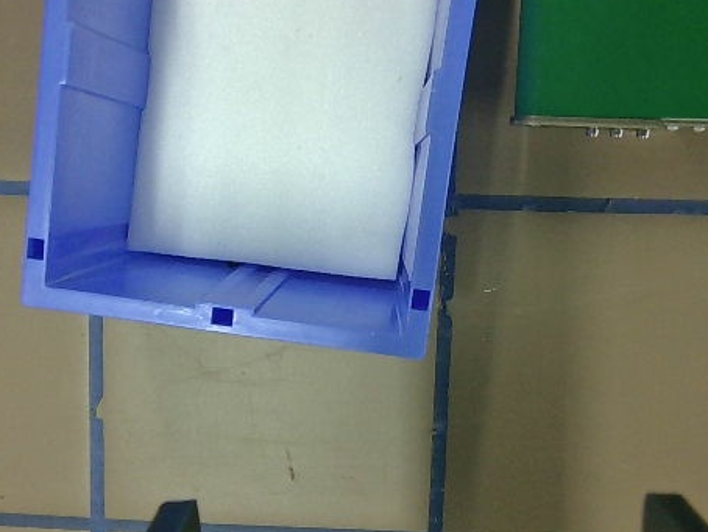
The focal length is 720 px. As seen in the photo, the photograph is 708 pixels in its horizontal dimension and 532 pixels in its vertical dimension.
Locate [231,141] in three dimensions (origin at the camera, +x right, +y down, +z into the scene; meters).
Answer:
(-0.076, -0.078, 0.449)

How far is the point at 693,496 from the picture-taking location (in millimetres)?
496

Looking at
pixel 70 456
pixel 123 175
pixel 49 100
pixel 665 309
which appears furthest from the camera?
pixel 70 456

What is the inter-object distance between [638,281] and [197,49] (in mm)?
322

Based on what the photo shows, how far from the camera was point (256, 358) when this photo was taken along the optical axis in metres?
0.501

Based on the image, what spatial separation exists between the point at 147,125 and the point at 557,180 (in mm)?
265

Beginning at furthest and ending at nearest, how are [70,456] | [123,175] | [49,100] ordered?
[70,456] > [123,175] > [49,100]

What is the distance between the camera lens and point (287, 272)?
46.5cm

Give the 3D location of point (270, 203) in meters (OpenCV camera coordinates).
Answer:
(-0.052, -0.039, 0.453)

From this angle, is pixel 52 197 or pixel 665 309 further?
pixel 665 309

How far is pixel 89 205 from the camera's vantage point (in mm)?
399

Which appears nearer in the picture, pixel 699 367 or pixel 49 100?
pixel 49 100

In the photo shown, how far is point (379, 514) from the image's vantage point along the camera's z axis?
0.511m

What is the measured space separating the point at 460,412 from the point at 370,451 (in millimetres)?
69

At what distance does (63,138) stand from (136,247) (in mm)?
111

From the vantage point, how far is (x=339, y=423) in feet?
1.652

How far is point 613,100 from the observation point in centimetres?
39.6

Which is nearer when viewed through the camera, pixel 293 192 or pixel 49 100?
pixel 49 100

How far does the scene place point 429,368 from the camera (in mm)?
495

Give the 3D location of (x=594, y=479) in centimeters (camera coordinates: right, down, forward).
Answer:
(16.6, 14.7, 49.9)

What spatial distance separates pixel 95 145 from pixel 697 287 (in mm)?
387

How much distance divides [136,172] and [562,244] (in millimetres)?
279

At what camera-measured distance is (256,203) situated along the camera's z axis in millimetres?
453
